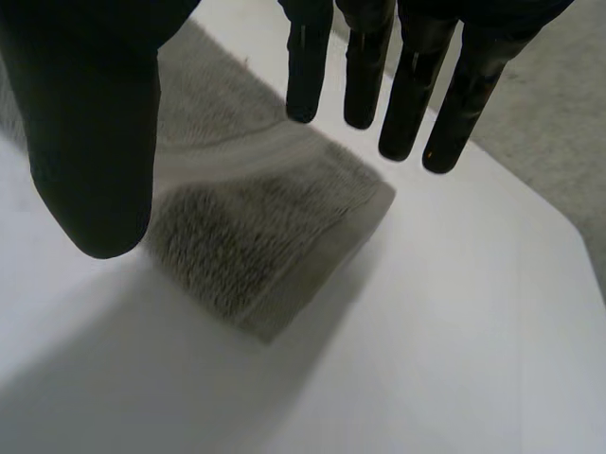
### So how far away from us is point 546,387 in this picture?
289 mm

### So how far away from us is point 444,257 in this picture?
335 mm

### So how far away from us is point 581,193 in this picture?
573 mm

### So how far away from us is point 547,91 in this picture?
540 mm

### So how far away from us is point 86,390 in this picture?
146 mm

